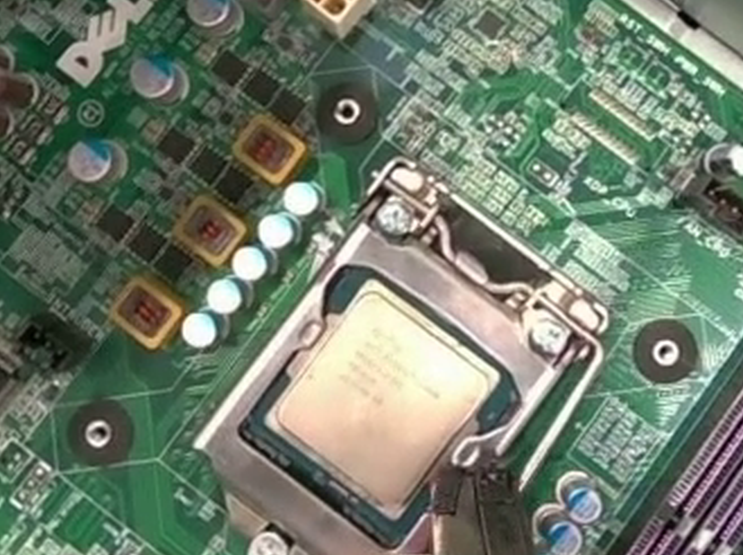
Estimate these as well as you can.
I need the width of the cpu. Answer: 3.0 cm.
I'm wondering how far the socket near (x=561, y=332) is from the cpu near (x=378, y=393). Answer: 3.7 cm.
